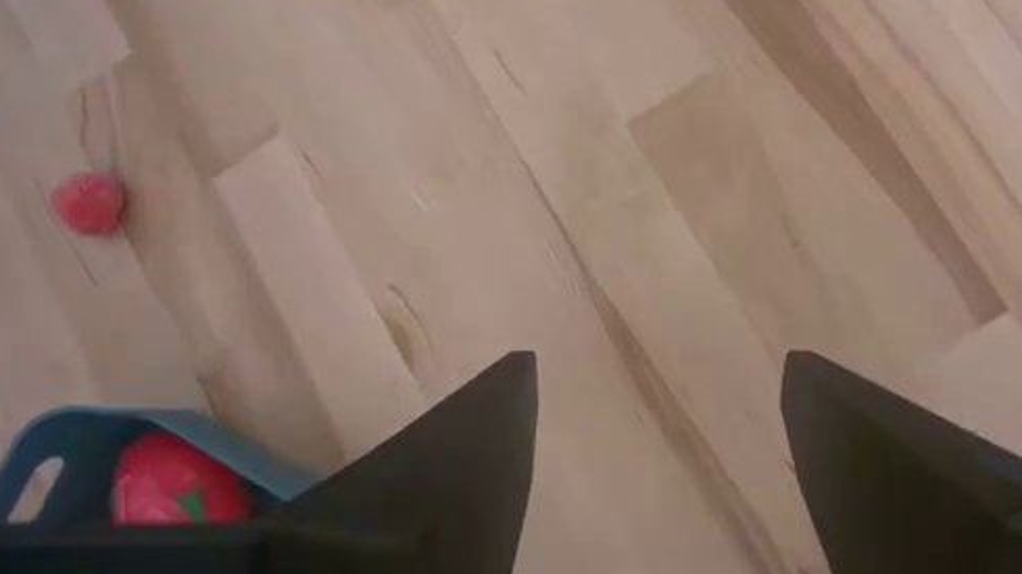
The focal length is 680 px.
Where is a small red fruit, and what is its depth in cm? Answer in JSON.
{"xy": [90, 199], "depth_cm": 31.2}
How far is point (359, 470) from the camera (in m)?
0.067
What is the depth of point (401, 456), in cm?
6.9
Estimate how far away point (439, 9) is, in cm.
31.4
